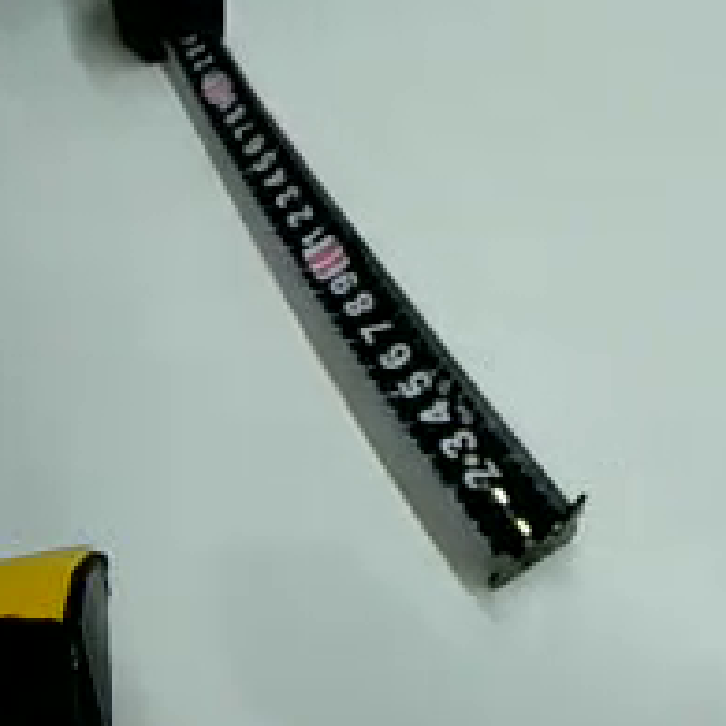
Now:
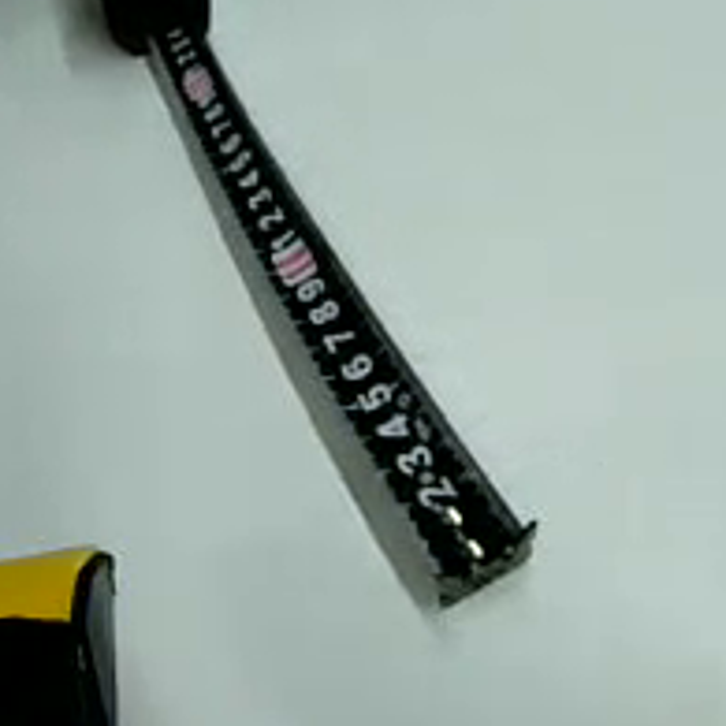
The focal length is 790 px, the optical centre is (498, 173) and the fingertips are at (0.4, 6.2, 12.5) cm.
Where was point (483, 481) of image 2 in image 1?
[528, 460]
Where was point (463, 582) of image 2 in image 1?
[514, 560]
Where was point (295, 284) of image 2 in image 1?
[328, 278]
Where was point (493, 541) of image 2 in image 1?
[541, 519]
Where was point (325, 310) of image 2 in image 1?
[360, 302]
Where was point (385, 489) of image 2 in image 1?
[430, 472]
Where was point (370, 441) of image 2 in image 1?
[412, 427]
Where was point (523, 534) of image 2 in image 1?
[570, 511]
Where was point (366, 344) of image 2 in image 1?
[404, 333]
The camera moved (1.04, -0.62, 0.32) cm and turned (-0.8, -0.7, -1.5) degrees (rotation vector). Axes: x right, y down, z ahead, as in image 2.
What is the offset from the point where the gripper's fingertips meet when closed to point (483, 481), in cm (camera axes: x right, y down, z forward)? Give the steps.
Match in image 1: (528, 460)
Lens distortion: significant, but it mostly cancels in the depth
Without the rotation = (528, 460) rotated by (0.8, 0.7, 1.5) degrees = (530, 449)
Shift in x = 530 - 483 = 47 px
Pixels from centre = 530 - 498 = 32 px
Depth = (focal length · move right - pixels from centre · move ahead) / shift = (790 · 1.04 - 32 · 0.32) / 47 = (821.6 - 10.24) / 47 = 811.36 / 47 = 17.3 cm
Right of the camera ≈ -0.3 cm
Down from the camera ≈ 7.1 cm
From the fingertips = (right, down, depth) - fingertips = (-0.3, 7.1, 17.3) - (0.4, 6.2, 12.5) = (-0.7, 0.9, 4.8) cm
Between the fingers? no
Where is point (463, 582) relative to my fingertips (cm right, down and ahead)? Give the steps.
Match in image 1: (514, 560)
Lens distortion: significant, but it mostly cancels in the depth
Without the rotation = (514, 560) rotated by (0.8, 0.7, 1.5) degrees = (514, 547)
Shift in x = 514 - 463 = 51 px
Pixels from centre = 514 - 498 = 16 px
Depth = (focal length · move right - pixels from centre · move ahead) / shift = (790 · 1.04 - 16 · 0.32) / 51 = (821.6 - 5.12) / 51 = 816.48 / 51 = 16.0 cm
Right of the camera ≈ -0.8 cm
Down from the camera ≈ 9.2 cm
From the fingertips = (right, down, depth) - fingertips = (-0.8, 9.2, 16.0) - (0.4, 6.2, 12.5) = (-1.2, 3.0, 3.5) cm
Between the fingers? no
